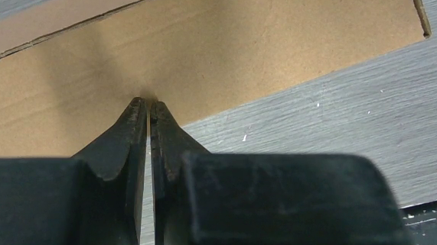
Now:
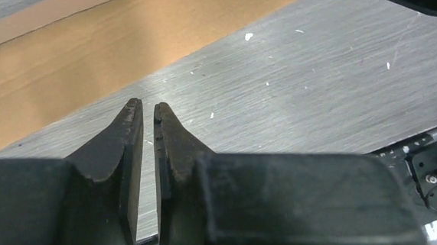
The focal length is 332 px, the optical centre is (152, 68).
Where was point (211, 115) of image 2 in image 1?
[244, 138]
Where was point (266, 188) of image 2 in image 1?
on the gripper
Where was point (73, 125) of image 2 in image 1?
hidden
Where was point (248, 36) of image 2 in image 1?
hidden
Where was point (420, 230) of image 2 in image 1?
on the gripper
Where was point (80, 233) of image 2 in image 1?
on the gripper
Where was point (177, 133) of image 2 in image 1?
on the gripper
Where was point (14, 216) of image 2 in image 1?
on the gripper
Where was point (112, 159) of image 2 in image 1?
on the gripper
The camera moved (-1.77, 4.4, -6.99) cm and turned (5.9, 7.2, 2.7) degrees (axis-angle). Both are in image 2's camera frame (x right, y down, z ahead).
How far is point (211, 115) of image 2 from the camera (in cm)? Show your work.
Same point in image 1: (244, 138)
Lens distortion: small
With the camera's turn undone = (244, 138) rotated by (-5.9, -7.2, -2.7) degrees = (206, 169)
Parallax in y = 169 - 115 = 54 px
Pixels from centre = 169 - 68 = 101 px
Depth = (focal length * move down - pixels from centre * move ahead) / parallax = (332 * 4.4 - 101 * (-6.99)) / 54 = (1460.8 - (-705.99)) / 54 = 2166.79 / 54 = 40.1 cm
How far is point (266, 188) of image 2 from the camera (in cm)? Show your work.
Same point in image 1: it moves with the camera, so can't triangulate
Depth by eye: about 3.2 cm
